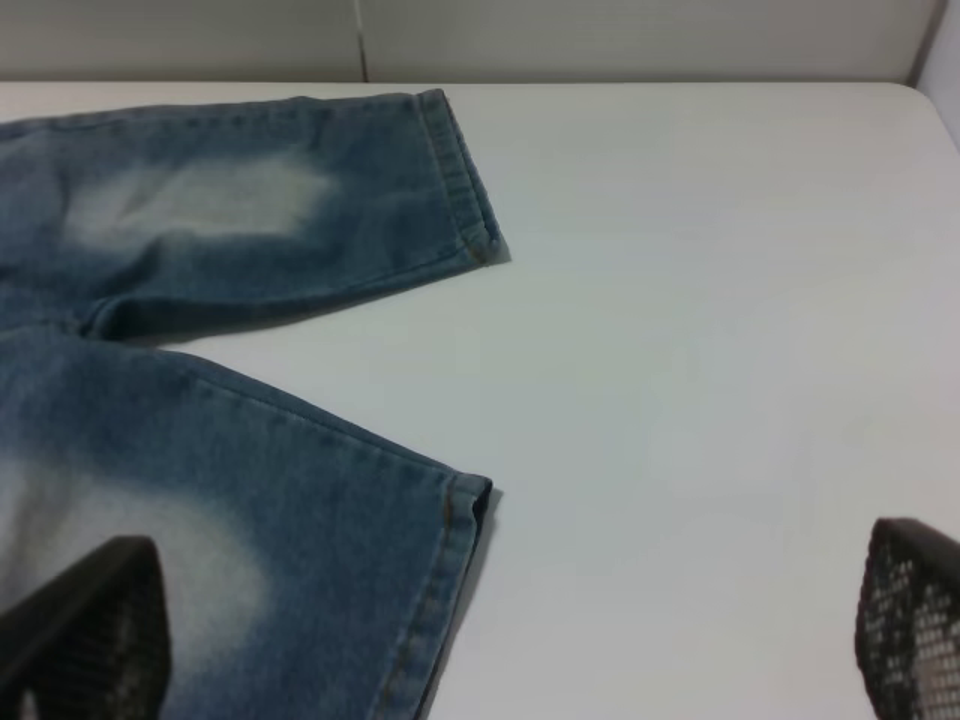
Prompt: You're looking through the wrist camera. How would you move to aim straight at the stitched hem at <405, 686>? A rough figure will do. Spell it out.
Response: left twenty-eight millimetres; down one hundred eighty-nine millimetres

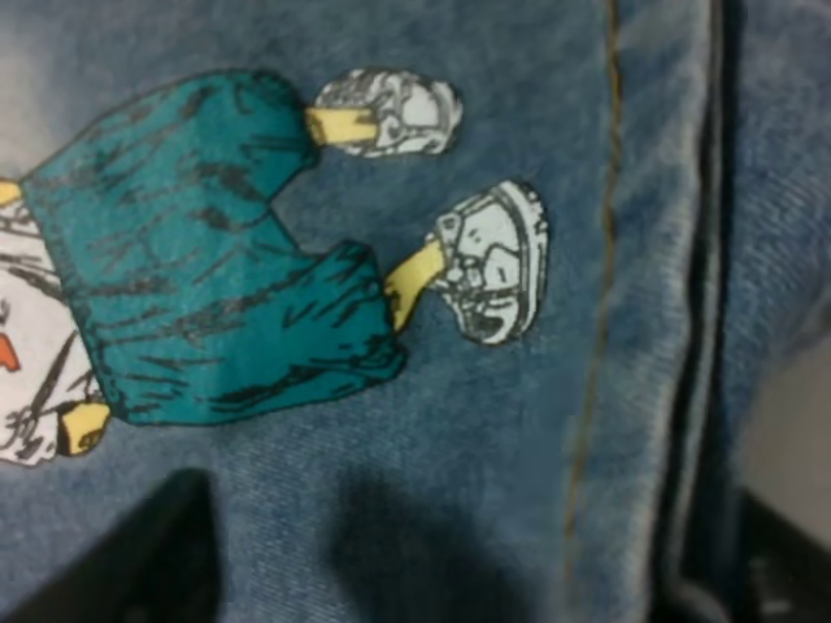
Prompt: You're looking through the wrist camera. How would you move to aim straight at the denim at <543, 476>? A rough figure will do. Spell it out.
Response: right sixteen millimetres; up eight millimetres

